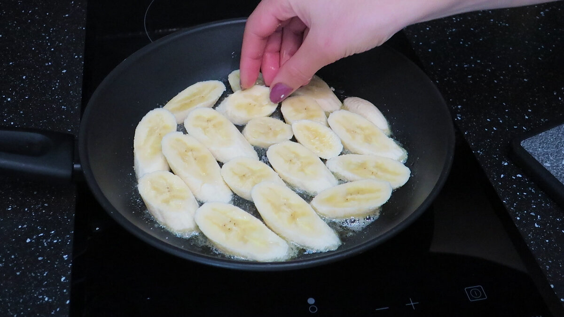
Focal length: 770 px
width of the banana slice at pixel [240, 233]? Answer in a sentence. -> To grasp the banana slice at pixel [240, 233], the gripper must open about 1.1 inches.
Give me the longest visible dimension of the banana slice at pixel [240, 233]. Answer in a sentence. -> The overall length of the banana slice at pixel [240, 233] works out to 2.6 inches.
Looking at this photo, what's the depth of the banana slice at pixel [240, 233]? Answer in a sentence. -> The banana slice at pixel [240, 233] has a depth from the camera of 19.8 inches.
